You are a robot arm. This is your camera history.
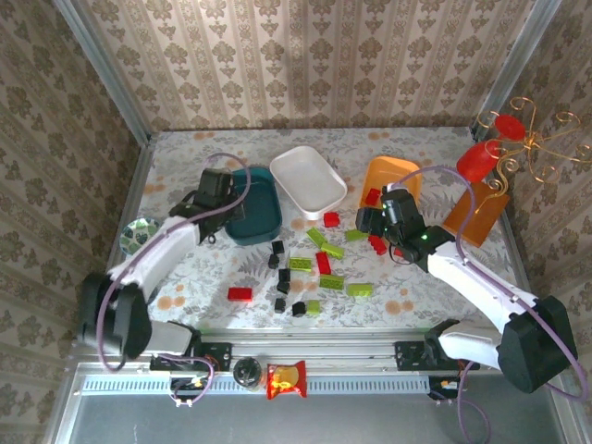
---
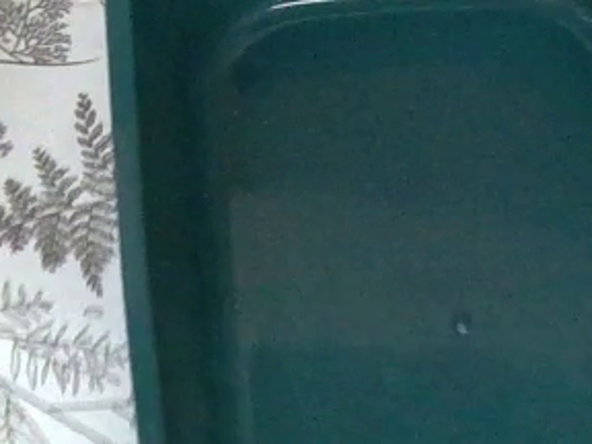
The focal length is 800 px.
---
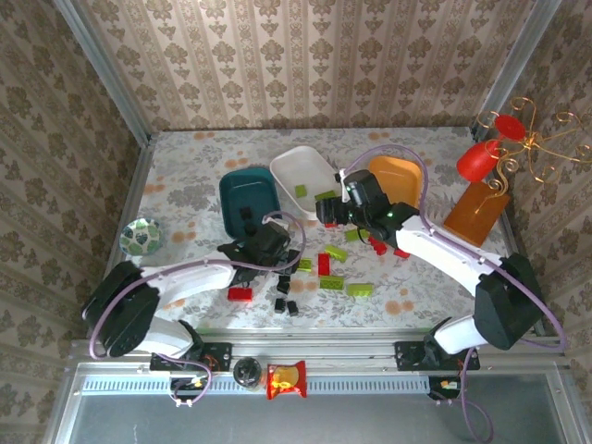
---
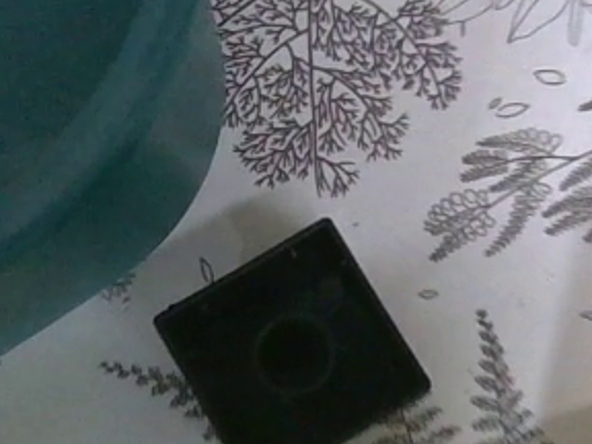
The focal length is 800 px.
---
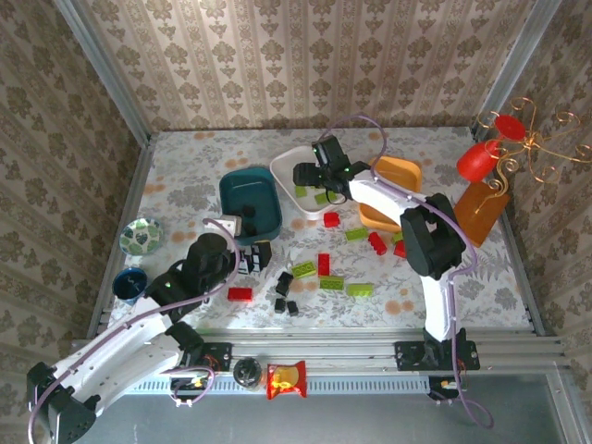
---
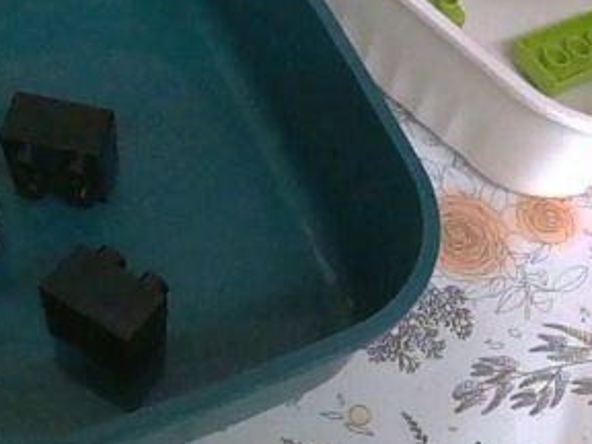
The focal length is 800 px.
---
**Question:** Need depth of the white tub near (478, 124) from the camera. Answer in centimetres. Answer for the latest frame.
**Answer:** 31.2 cm

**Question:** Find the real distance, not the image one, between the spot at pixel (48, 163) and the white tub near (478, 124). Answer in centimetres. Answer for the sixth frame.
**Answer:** 15.7 cm

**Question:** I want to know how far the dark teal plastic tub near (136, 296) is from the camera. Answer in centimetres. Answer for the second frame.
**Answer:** 16.8 cm

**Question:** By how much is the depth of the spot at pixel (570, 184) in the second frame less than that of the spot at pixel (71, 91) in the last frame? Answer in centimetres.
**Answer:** 8.4 cm

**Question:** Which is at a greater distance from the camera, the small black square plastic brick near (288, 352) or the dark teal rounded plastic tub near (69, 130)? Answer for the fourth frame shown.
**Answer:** The small black square plastic brick

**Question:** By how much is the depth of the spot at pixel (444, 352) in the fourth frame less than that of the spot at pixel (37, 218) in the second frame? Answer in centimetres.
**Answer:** 10.1 cm

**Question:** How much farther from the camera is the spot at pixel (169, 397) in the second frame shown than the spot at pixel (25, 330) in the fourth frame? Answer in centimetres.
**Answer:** 3.3 cm

